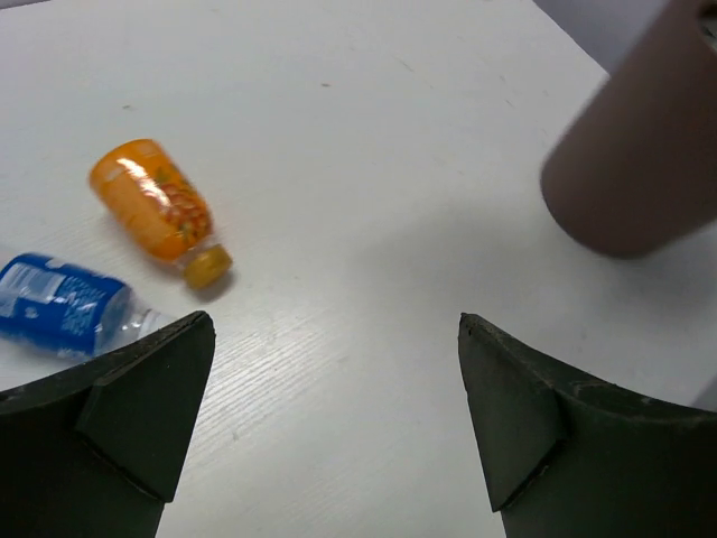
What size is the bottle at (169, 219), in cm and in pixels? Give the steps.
Actual size ≈ 12.1 cm
Edges: (112, 151), (218, 278)
Size in the image = √((218 − 112)² + (278 − 151)²) = 165 px
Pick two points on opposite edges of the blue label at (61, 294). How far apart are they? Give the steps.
Actual size ≈ 5.7 cm
Edges: (44, 348), (71, 265)
Size in the image = √((71 − 44)² + (348 − 265)²) = 87 px
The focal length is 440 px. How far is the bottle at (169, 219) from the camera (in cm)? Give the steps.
Depth = focal length × actual size ÷ size in the image = 440 × 12.1 ÷ 165 = 32.3 cm
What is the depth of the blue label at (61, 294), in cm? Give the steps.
Depth = focal length × actual size ÷ size in the image = 440 × 5.7 ÷ 87 = 28.8 cm
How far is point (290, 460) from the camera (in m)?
0.33
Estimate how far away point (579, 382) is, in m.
0.09
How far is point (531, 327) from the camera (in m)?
0.41
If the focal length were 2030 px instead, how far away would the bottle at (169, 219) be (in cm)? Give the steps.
Depth = focal length × actual size ÷ size in the image = 2030 × 12.1 ÷ 165 = 148.9 cm
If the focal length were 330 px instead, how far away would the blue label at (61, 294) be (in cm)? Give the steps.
Depth = focal length × actual size ÷ size in the image = 330 × 5.7 ÷ 87 = 21.6 cm
